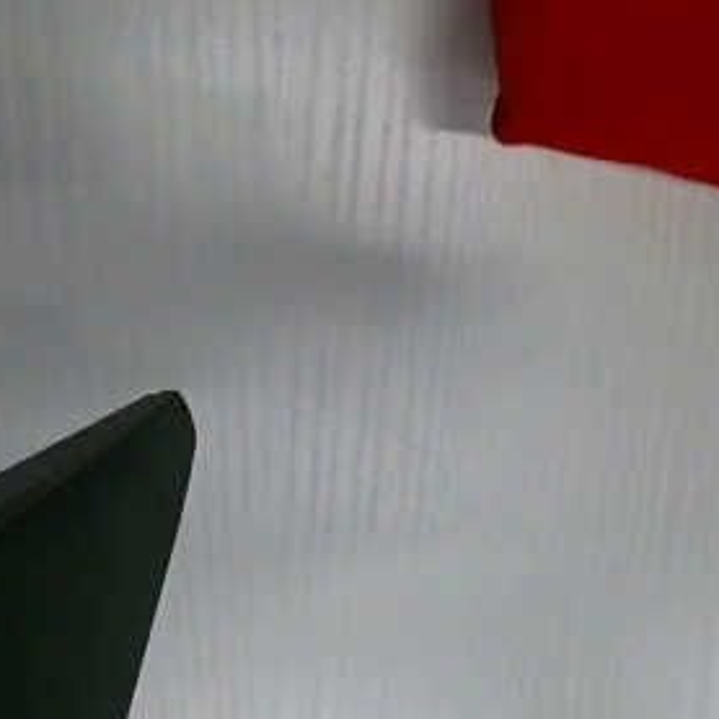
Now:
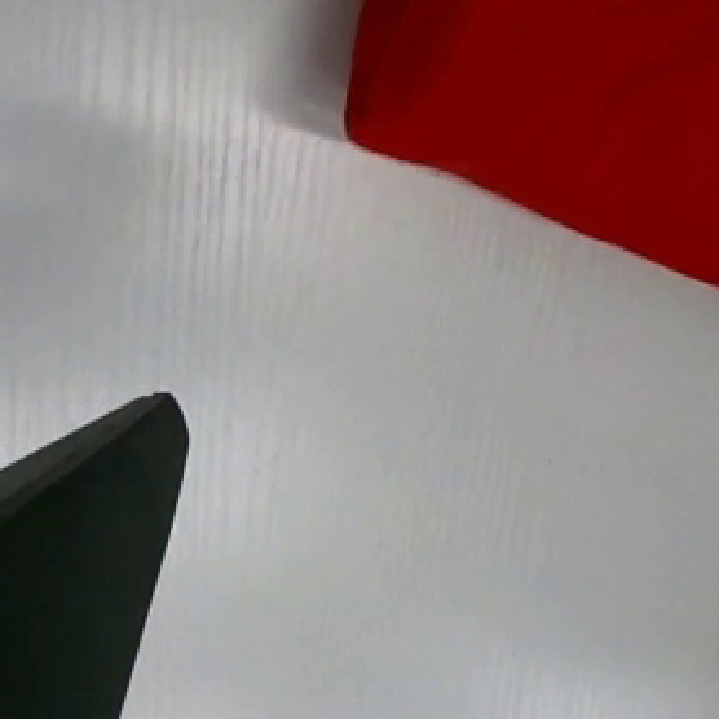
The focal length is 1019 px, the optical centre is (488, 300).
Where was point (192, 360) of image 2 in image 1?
out of view
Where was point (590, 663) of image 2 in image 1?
out of view
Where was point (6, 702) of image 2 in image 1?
on the gripper
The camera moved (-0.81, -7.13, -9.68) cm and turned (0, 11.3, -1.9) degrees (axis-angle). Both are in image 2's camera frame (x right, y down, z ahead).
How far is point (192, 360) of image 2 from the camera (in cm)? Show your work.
In image 1: out of view, so can't triangulate
Depth ≈ 26.0 cm
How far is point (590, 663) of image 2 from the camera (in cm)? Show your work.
In image 1: out of view, so can't triangulate
Depth ≈ 37.0 cm
